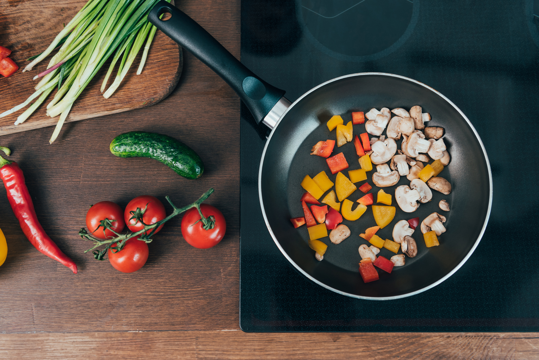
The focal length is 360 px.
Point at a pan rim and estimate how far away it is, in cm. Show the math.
Pixel: (348, 294)
Edges: (263, 151), (484, 230)
Size in pixels = √((484 − 263)² + (230 − 151)²) = 235 px
Real size ≈ 24.7 cm
Depth = focal length × real size ÷ size in pixels = 360 × 24.7 ÷ 235 = 37.8 cm
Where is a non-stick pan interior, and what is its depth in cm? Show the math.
Pixel: (346, 255)
Edges: (270, 137), (480, 235)
Size in pixels = √((480 − 270)² + (235 − 137)²) = 232 px
Real size ≈ 27.7 cm
Depth = focal length × real size ÷ size in pixels = 360 × 27.7 ÷ 232 = 43.0 cm
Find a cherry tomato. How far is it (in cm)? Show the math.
Pixel: (197, 228)
Edges: (181, 228), (225, 226)
Size in pixels = √((225 − 181)² + (228 − 226)²) = 44 px
Real size ≈ 5.1 cm
Depth = focal length × real size ÷ size in pixels = 360 × 5.1 ÷ 44 = 41.7 cm
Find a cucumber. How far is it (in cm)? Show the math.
Pixel: (159, 152)
Edges: (114, 138), (203, 166)
Size in pixels = √((203 − 114)² + (166 − 138)²) = 93 px
Real size ≈ 10.9 cm
Depth = focal length × real size ÷ size in pixels = 360 × 10.9 ÷ 93 = 42.2 cm
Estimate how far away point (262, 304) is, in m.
0.409
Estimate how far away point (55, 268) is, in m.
0.447
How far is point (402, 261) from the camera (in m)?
0.424
